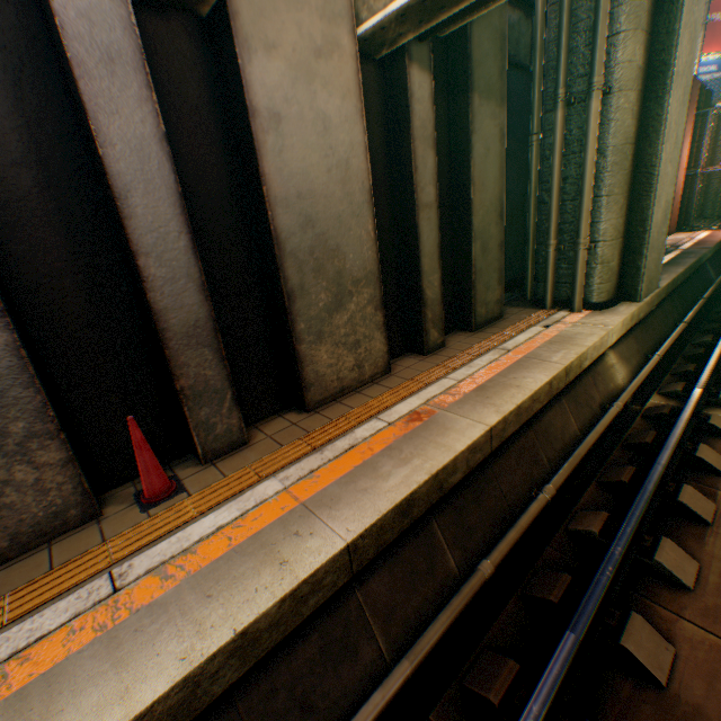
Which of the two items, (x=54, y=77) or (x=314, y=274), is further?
(x=314, y=274)

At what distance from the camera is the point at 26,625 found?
2.34 meters

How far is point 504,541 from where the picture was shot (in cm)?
362

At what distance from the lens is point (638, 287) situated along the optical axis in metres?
7.28

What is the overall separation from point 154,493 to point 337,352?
253 cm

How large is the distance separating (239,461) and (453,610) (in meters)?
2.44

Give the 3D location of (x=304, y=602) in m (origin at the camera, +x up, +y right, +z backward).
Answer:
(-1.67, -0.38, -2.48)

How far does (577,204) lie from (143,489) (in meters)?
8.32

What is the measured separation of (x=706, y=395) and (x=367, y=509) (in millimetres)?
6370

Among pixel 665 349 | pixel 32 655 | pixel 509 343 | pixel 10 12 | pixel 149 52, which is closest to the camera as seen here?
pixel 32 655

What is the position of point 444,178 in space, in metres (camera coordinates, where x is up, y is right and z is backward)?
(3.06, 1.41, -6.05)

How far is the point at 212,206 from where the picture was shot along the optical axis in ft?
12.3

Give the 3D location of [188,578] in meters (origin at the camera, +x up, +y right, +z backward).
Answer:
(-1.54, -1.21, -2.54)

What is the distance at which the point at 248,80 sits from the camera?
3420 millimetres

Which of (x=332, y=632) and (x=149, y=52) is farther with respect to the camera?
(x=149, y=52)

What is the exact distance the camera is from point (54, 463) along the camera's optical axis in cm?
296

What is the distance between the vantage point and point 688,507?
3910 mm

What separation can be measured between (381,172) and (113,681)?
569cm

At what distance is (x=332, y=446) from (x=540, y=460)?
2.68 m

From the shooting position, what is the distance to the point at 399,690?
112 inches

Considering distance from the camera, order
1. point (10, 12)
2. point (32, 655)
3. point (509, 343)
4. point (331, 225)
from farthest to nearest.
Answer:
1. point (509, 343)
2. point (331, 225)
3. point (10, 12)
4. point (32, 655)

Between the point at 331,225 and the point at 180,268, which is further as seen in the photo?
the point at 331,225

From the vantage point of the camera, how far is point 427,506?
3312mm
